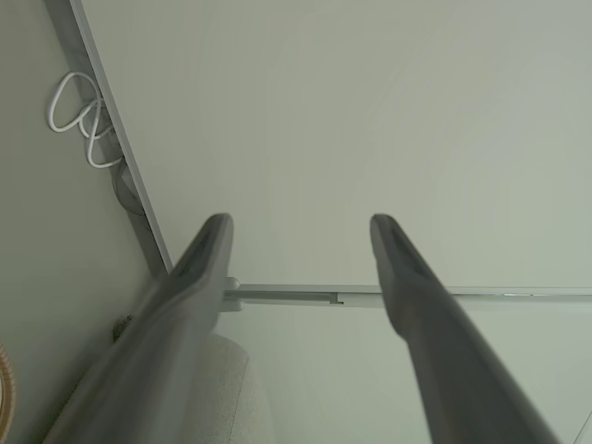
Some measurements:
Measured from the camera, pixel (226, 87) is 26.4 in away.
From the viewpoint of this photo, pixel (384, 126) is 26.6 in away.
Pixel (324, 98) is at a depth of 26.0 in.
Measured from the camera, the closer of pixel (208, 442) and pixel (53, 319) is pixel (208, 442).
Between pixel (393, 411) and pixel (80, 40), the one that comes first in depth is pixel (80, 40).
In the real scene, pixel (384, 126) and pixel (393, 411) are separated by 37.6 in, point to point.
